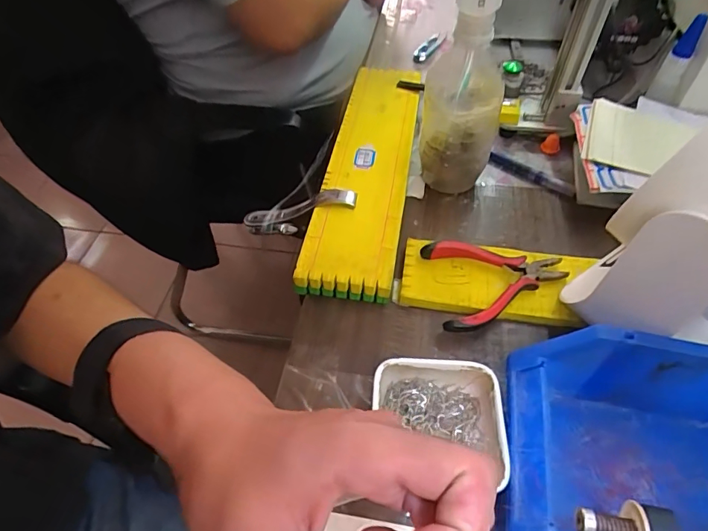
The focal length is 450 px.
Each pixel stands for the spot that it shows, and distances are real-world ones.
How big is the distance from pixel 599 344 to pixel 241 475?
8.48 inches

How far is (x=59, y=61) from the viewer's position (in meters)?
0.675

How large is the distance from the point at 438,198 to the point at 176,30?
1.542 ft

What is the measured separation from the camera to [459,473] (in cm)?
13.6

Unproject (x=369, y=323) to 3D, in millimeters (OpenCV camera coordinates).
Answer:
(12, 46, 361)

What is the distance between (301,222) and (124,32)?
0.466 metres

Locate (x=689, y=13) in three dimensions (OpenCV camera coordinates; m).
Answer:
(0.322, -0.242, 0.435)

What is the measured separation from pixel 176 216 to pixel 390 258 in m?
0.567

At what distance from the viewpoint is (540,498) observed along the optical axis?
0.242 metres

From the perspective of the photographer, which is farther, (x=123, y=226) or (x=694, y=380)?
(x=123, y=226)

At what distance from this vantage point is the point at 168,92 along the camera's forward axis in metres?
0.690

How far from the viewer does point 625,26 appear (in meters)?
0.475

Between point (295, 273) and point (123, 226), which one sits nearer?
point (295, 273)

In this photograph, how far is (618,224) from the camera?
0.284 m

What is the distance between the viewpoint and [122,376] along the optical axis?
0.234 m

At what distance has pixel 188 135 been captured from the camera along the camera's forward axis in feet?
2.346

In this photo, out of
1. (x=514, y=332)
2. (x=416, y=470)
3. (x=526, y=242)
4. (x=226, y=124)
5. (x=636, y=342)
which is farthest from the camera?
(x=226, y=124)

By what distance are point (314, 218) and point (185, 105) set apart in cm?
40.3

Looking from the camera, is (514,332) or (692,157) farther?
(514,332)

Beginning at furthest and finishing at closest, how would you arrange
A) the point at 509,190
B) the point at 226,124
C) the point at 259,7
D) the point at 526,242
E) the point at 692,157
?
1. the point at 226,124
2. the point at 259,7
3. the point at 509,190
4. the point at 526,242
5. the point at 692,157

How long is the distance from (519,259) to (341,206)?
0.161 meters

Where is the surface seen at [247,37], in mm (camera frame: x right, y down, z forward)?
(-154, -328, 652)

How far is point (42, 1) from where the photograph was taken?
0.634m
